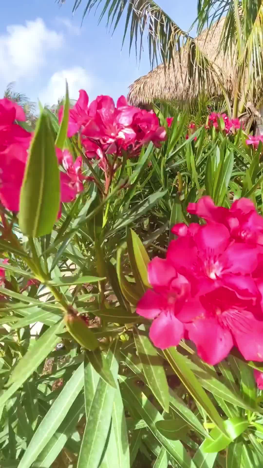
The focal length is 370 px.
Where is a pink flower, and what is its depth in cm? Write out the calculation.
Location: (164, 303)
Endpoints: (163, 259), (164, 348)
Size in the image = √((164 - 163)² + (348 - 259)²) = 89 px
True size ≈ 5.1 cm
Distance = focal length · true size / size in the image = 370 · 5.1 / 89 = 21.2 cm
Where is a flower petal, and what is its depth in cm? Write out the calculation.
Location: (210, 340)
Endpoints: (195, 320), (224, 358)
Size in the image = √((224 - 195)² + (358 - 320)²) = 48 px
True size ≈ 2.6 cm
Distance = focal length · true size / size in the image = 370 · 2.6 / 48 = 20.0 cm
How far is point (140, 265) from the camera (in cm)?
27.0
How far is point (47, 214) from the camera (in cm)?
16.6
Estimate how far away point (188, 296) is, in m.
0.205
